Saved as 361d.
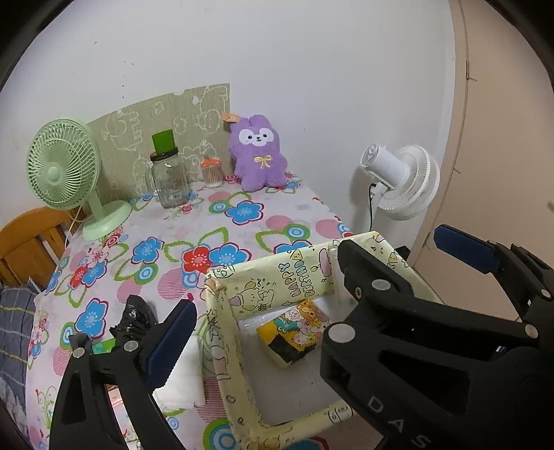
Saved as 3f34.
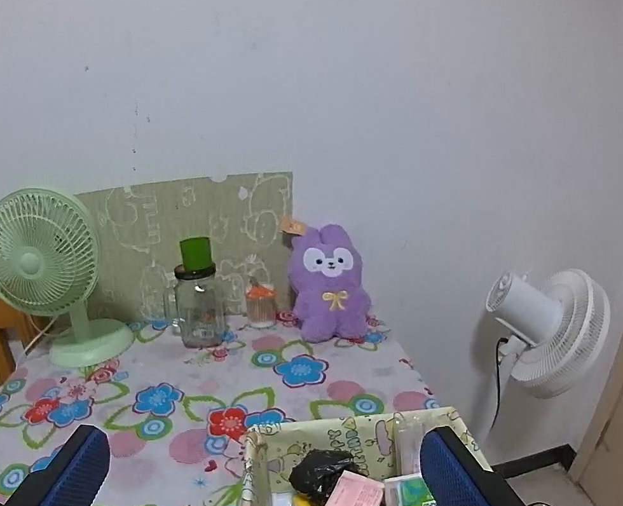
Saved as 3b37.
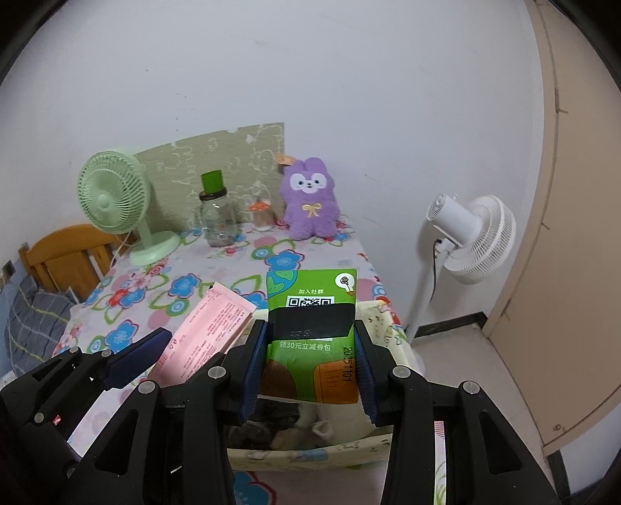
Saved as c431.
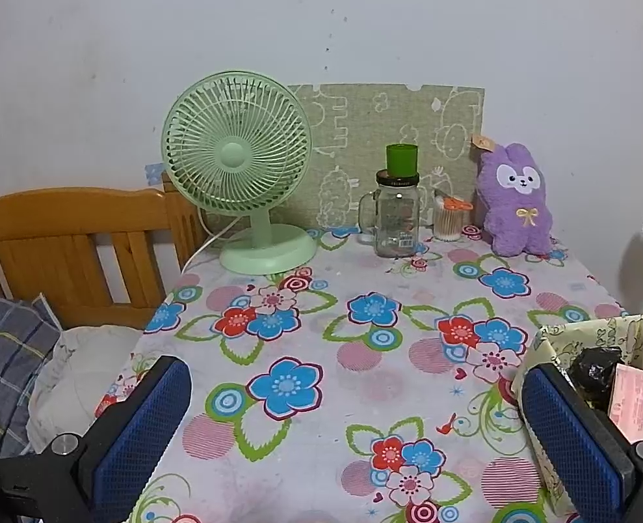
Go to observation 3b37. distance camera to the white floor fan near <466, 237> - 569 mm
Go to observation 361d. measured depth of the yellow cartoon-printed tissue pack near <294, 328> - 212 mm
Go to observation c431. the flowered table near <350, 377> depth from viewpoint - 432 mm
